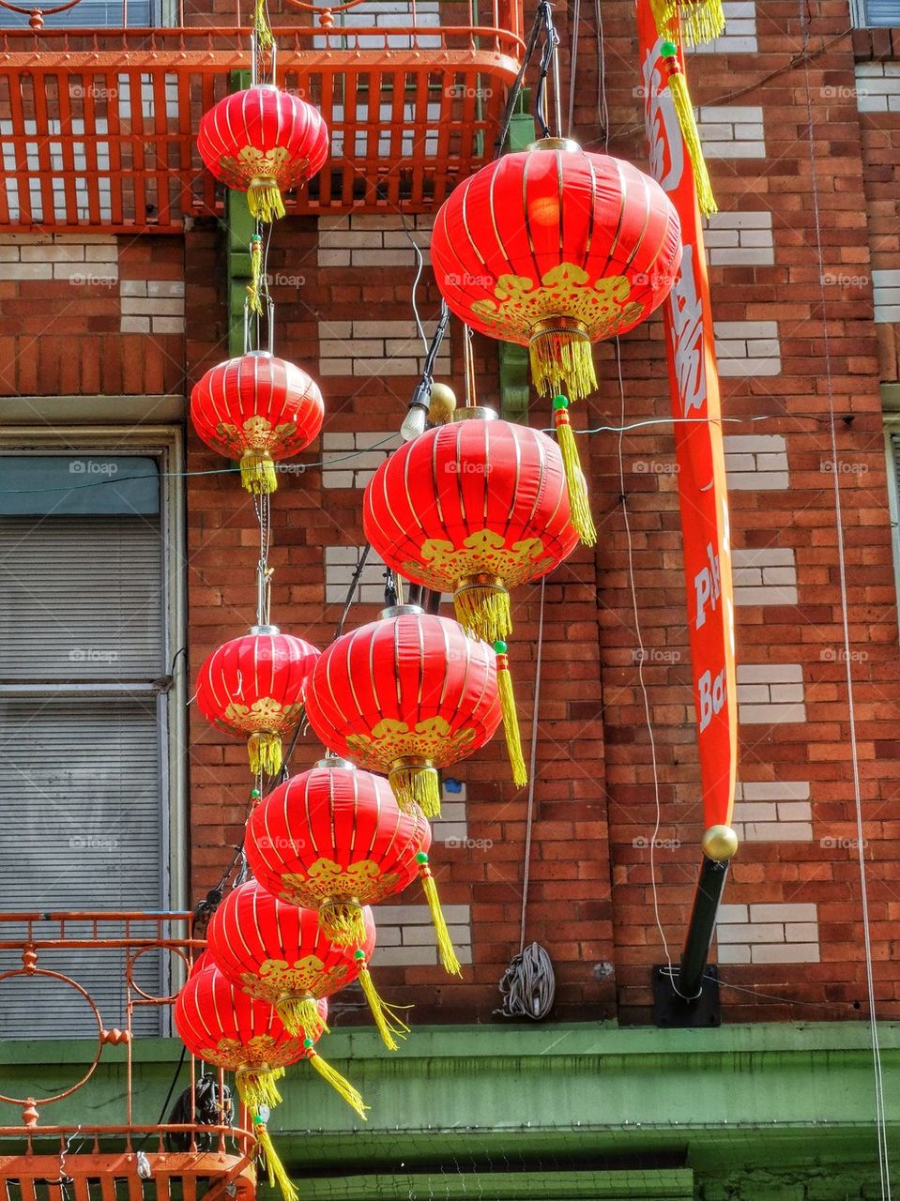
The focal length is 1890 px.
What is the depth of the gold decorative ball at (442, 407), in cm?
716.8
